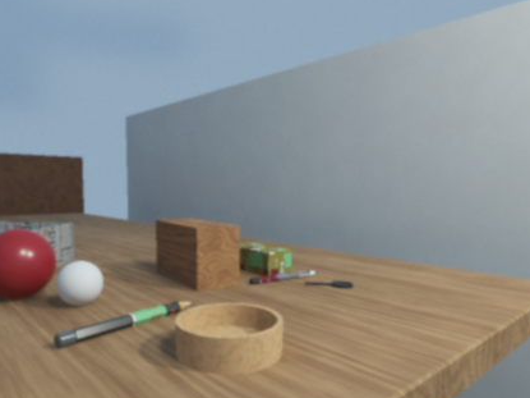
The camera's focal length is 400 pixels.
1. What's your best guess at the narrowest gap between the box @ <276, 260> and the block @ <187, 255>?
roughly 4 centimeters
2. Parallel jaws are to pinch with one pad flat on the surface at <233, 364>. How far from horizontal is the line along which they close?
roughly 1 deg
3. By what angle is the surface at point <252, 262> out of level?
roughly 90 deg
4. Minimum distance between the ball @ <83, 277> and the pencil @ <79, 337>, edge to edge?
roughly 6 centimeters
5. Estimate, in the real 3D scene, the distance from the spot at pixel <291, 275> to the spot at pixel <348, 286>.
roughly 7 centimeters
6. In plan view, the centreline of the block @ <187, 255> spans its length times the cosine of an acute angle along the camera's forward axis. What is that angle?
roughly 36 deg
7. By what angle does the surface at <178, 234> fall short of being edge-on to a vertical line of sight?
roughly 0 deg
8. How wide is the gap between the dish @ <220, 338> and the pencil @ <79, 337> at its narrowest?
roughly 5 centimeters
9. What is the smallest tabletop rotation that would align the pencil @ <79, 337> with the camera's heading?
roughly 37 deg
